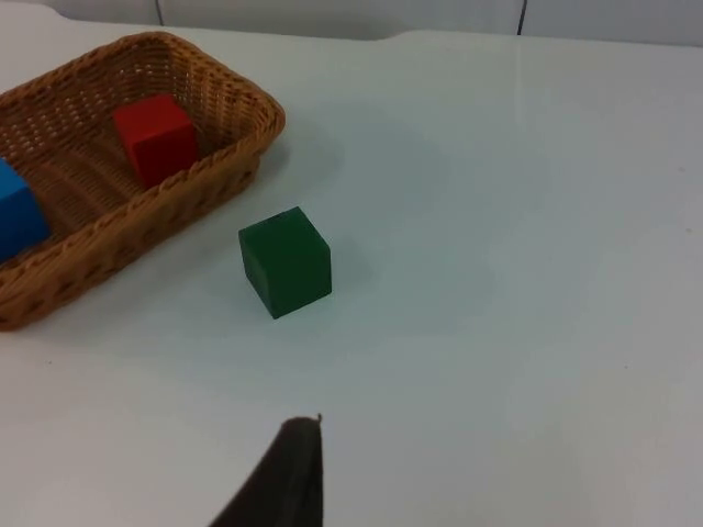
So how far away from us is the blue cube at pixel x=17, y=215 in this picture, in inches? 18.9
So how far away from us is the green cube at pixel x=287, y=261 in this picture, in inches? 17.5
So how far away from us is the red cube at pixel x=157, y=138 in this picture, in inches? 20.2
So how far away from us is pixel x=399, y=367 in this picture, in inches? 17.7
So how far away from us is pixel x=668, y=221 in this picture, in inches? 21.1
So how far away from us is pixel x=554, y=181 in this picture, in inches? 22.3
